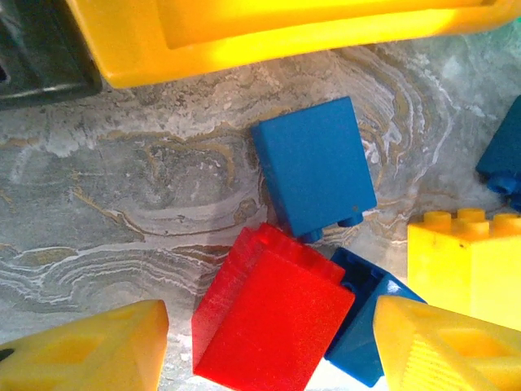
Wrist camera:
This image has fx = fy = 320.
How far apart are the jaw tips and the yellow bin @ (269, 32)?
[1] 3.0 in
[2] 8.9 in
[3] 5.1 in
[4] 15.5 in
Answer: 1
Would you need to slide right to line up with the blue brick?
[1] Yes
[2] No
Answer: 1
In the gripper's frame, where vertically is the blue brick compared with the gripper's line of pointing?
Answer: Down: 0.4 in.
Can you tell how far the blue brick is from the camera?
[1] 4.0 in
[2] 9.9 in
[3] 6.3 in
Answer: 1
